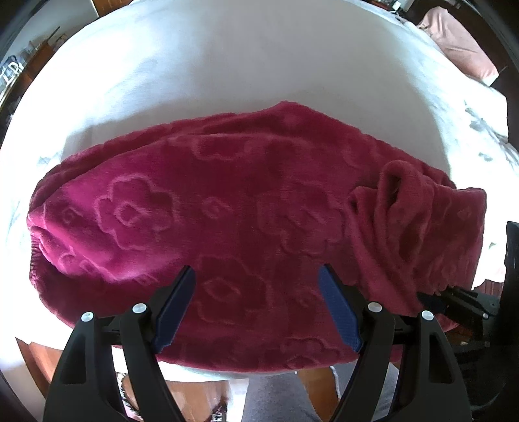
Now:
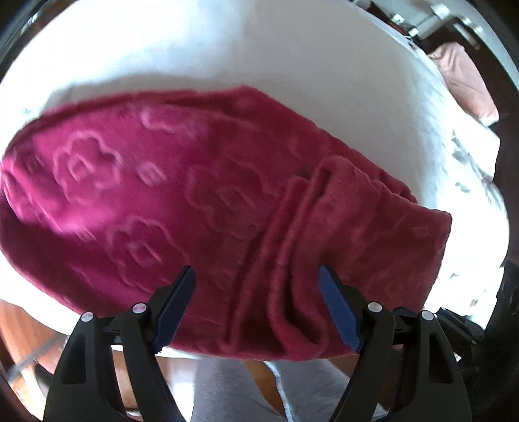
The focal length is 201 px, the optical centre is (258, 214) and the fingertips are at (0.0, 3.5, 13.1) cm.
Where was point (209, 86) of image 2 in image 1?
[248, 106]
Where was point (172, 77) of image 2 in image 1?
[205, 103]
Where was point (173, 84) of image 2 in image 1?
[209, 110]
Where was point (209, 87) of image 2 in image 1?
[246, 108]
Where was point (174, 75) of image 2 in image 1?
[206, 100]
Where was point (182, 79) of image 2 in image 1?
[217, 103]
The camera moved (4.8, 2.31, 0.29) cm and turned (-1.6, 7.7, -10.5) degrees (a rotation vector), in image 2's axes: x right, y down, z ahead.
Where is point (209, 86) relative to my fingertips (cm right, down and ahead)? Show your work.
In image 1: (248, 106)
Lens distortion: too large to triangulate
Depth by eye ≈ 22.1 cm
Right of the camera ≈ -6.5 cm
Down from the camera ≈ -17.0 cm
From the fingertips = (right, down, depth) - fingertips = (-6.5, -17.0, 22.1) - (0.0, 3.5, 13.1) = (-6.5, -20.5, 9.0) cm
Is that point where the fingertips would close? no
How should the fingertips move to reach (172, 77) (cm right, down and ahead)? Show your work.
In image 1: (205, 103)
Lens distortion: too large to triangulate
Depth by eye ≈ 20.8 cm
Right of the camera ≈ -11.7 cm
Down from the camera ≈ -18.7 cm
From the fingertips = (right, down, depth) - fingertips = (-11.7, -18.7, 20.8) - (0.0, 3.5, 13.1) = (-11.7, -22.2, 7.7) cm
Is that point where the fingertips would close? no
